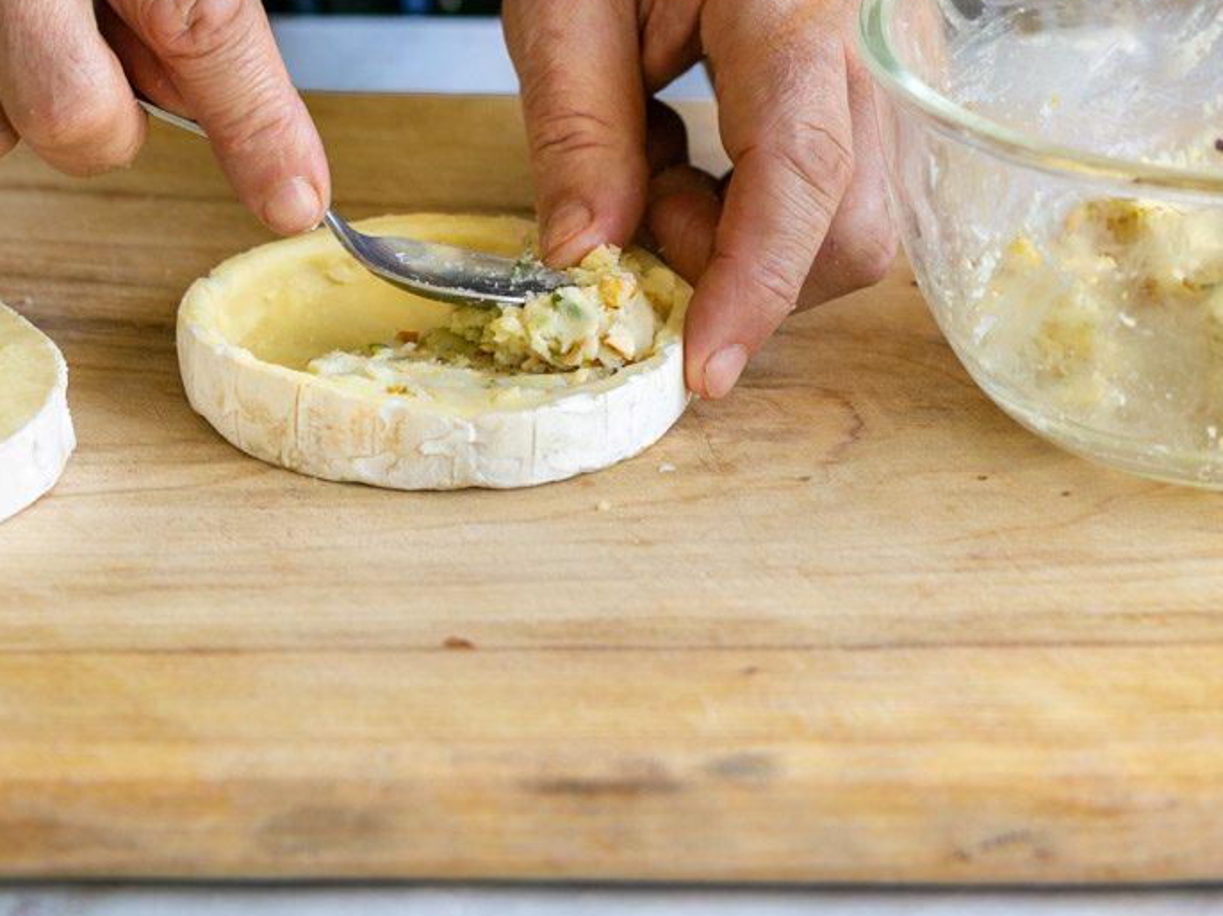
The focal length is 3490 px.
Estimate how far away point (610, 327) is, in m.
0.742
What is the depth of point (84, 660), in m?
0.668
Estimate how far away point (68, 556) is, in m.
0.700
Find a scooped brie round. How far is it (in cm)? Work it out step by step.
Position in the image: (432, 362)
Opposite edges: (179, 355), (681, 373)
Size in pixels = √((681 - 179)² + (373 - 355)²) = 502 px
Actual size ≈ 10.6 cm
Depth = focal length · actual size / size in pixels = 3490 · 10.6 / 502 = 73.7 cm
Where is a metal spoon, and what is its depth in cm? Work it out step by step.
Position in the image: (423, 259)
Opposite edges: (138, 102), (551, 291)
Size in pixels = √((551 - 138)² + (291 - 102)²) = 454 px
Actual size ≈ 10.1 cm
Depth = focal length · actual size / size in pixels = 3490 · 10.1 / 454 = 77.6 cm
